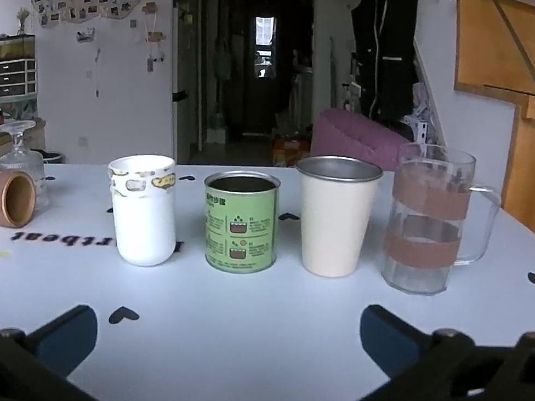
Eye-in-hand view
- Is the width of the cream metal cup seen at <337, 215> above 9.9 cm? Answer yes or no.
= no
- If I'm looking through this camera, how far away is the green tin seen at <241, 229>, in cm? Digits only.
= 35.6
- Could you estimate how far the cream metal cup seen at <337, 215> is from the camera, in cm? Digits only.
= 33.5
